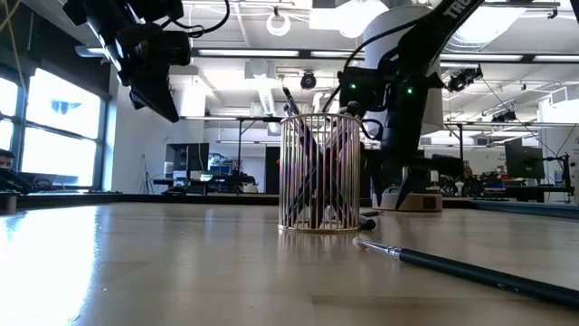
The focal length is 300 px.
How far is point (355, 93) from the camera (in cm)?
45.9
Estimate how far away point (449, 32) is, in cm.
42.9
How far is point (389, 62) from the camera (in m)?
0.436
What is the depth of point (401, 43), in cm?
43.3
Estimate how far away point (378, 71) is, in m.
0.468
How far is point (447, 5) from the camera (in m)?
0.439
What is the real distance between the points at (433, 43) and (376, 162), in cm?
19.1
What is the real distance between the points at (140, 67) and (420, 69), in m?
0.406
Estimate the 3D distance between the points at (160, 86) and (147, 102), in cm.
3.2
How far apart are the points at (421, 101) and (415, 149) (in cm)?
7.3
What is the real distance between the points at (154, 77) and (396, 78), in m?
0.384
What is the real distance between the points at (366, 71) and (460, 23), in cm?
15.3
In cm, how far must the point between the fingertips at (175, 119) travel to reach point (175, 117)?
0.5
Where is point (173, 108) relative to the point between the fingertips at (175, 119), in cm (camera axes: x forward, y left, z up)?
-0.5, 0.2, 1.6
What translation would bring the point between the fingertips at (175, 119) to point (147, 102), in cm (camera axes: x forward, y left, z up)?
-0.4, 4.1, 2.5
